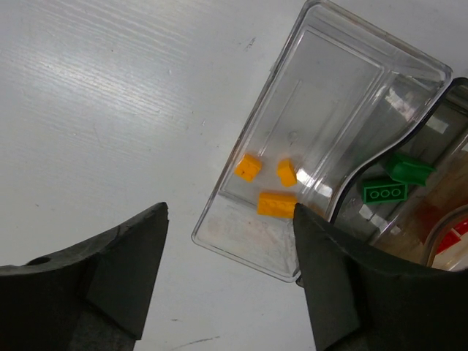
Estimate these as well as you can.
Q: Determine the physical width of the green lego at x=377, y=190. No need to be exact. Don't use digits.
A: two centimetres
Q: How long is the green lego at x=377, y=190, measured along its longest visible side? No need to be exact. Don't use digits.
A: four centimetres
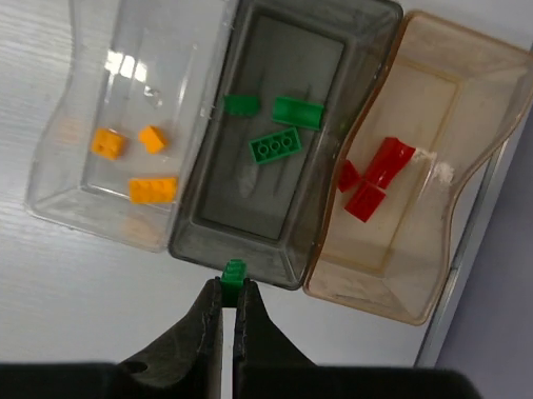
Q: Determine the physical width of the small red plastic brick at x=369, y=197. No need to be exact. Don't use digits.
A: two centimetres
